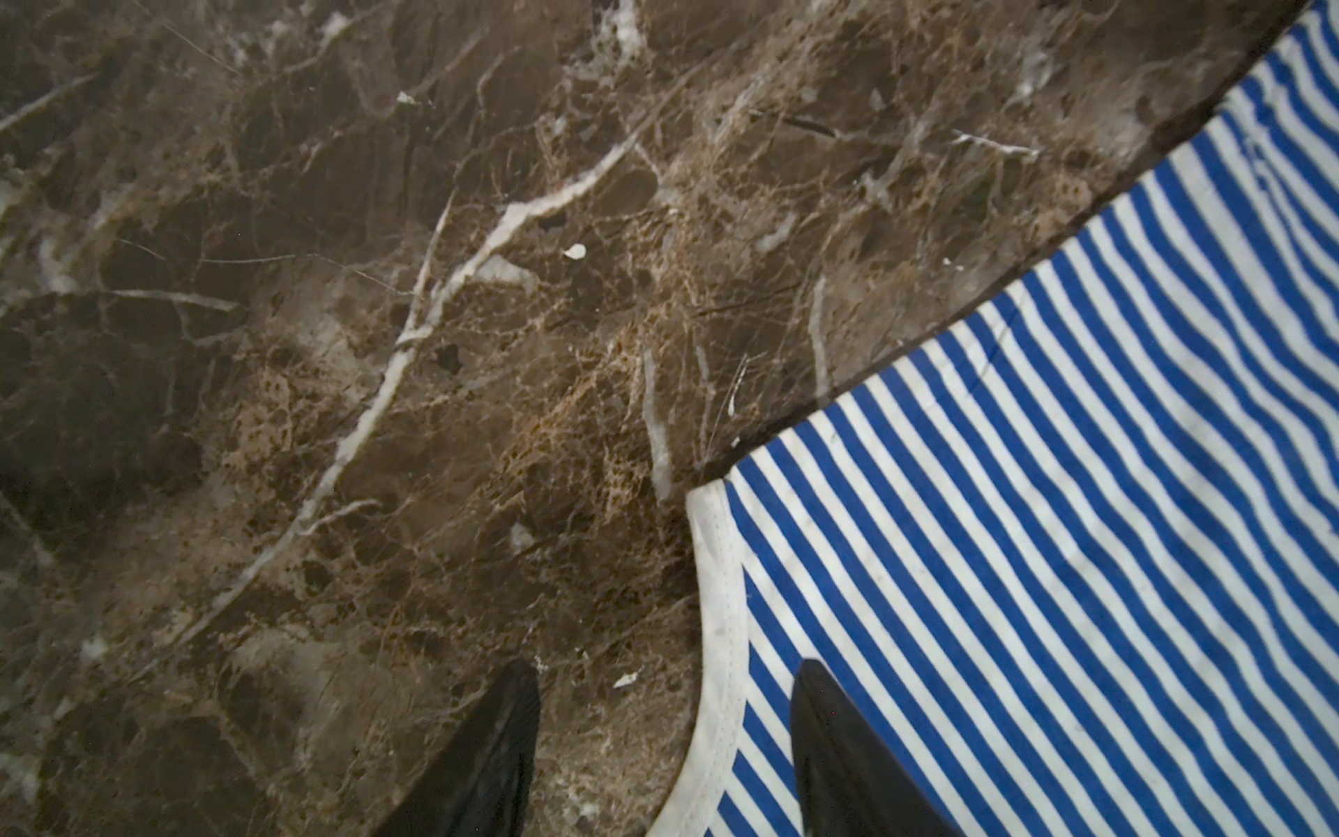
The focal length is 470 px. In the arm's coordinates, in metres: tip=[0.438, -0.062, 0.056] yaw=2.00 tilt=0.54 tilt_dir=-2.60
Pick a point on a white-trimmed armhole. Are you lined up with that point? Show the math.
White-trimmed armhole: at (718, 545)
Spot straight below the gripper: (673, 611)
Gap right in the image ≈ 0.013 m
Gap up in the image ≈ 0.019 m
Image right, in the arm's axes = (cos(yaw), sin(yaw)) = (cos(2.00), sin(2.00)) = (-0.416, 0.909)
Image up, in the arm's axes = (-sin(yaw), cos(yaw)) = (-0.909, -0.416)
Move = gap right × image right + gap up × image up = 0.013 × (-0.416, 0.909) + 0.019 × (-0.909, -0.416) = (-0.023, 0.004) m
Target = tip + move = (0.438, -0.062) + (-0.023, 0.004) = (0.415, -0.058) m
Length of the move = √((-0.023)² + 0.004²) = 0.023 m
Lined up (within 0.02 m)? 0.023 ≥ 0.02, so no
